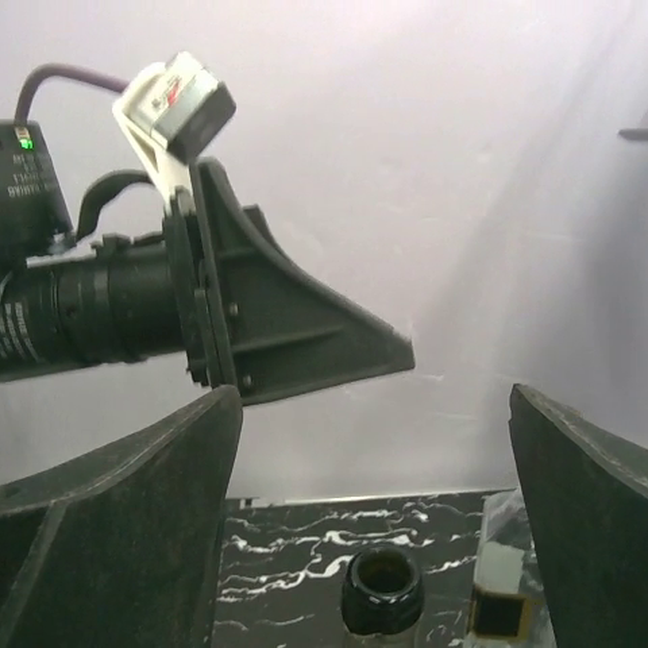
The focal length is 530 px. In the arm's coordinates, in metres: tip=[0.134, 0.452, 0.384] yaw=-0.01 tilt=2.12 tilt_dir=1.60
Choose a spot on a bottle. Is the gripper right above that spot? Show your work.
Bottle: at (382, 586)
Where the gripper would land: (359, 616)
Gap right in the image ~ 0.008 m
Gap up in the image ~ 0.014 m
Image right, in the arm's axes = (cos(yaw), sin(yaw)) = (cos(-0.01), sin(-0.01)) = (1.000, -0.010)
Image up, in the arm's axes = (-sin(yaw), cos(yaw)) = (0.010, 1.000)
Move = gap right * image right + gap up * image up = 0.008 * (1.000, -0.010) + 0.014 * (0.010, 1.000) = (0.008, 0.014) m
Target = tip + move = (0.134, 0.452) + (0.008, 0.014) = (0.142, 0.466) m
Distance to move = sqrt(0.008**2 + 0.014**2) = 0.016 m
Lined up (within 0.02 m)? 0.016 < 0.02, so yes
